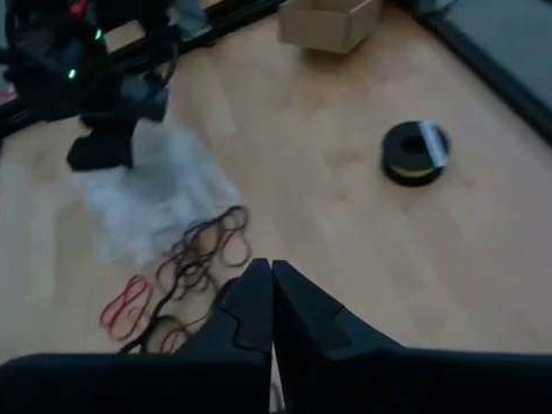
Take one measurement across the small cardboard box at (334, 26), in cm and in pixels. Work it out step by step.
True size ≈ 14.0 cm
Edge pixels: (280, 26), (376, 26)
Apparent size = 376 - 280 = 96 px
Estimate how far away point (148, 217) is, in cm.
49.9
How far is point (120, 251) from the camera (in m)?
0.486
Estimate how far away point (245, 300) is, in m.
0.074
